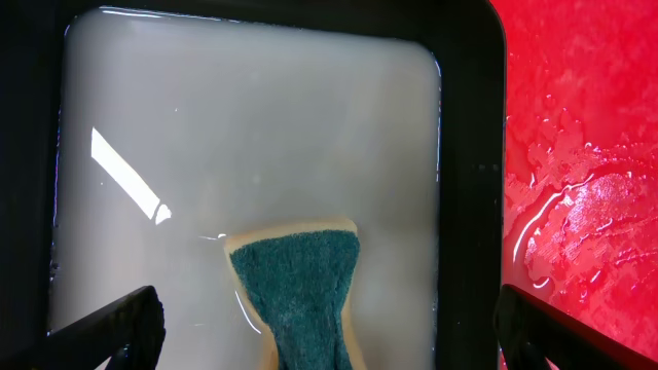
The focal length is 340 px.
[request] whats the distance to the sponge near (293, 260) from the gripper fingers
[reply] 0.04 meters.
